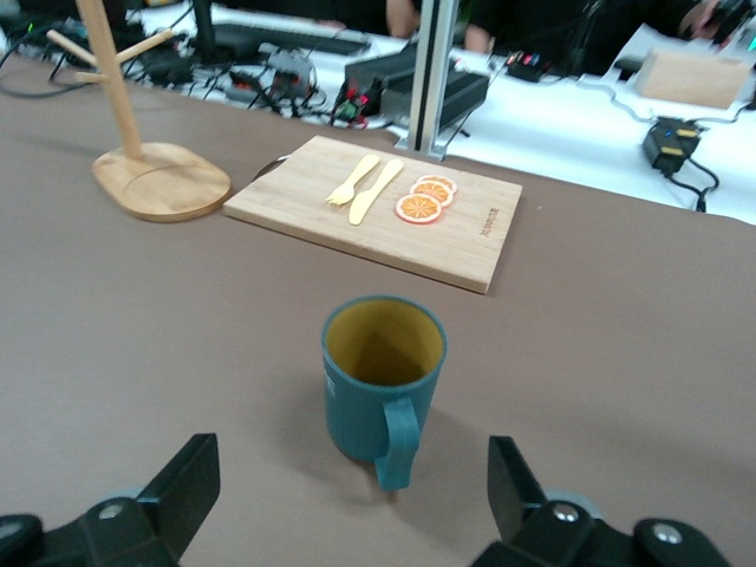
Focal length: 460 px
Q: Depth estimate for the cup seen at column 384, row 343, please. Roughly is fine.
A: About 34 centimetres.
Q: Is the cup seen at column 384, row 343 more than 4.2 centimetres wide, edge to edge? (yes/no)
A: Yes.
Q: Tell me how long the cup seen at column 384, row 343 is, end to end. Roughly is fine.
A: About 12 centimetres.
